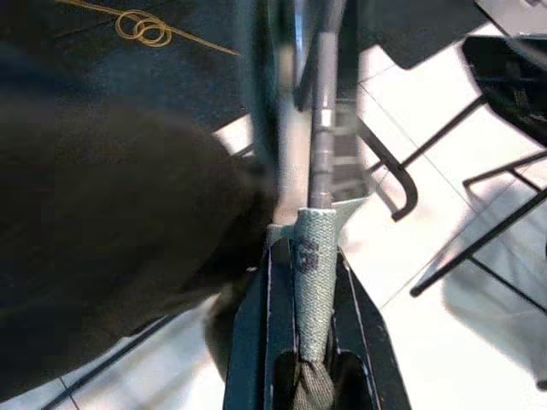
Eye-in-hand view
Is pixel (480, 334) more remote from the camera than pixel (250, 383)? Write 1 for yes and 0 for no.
1
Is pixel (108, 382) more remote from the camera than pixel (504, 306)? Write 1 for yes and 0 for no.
0
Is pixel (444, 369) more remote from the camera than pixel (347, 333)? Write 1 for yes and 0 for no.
1
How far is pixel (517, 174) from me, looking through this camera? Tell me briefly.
About 102.1 centimeters.
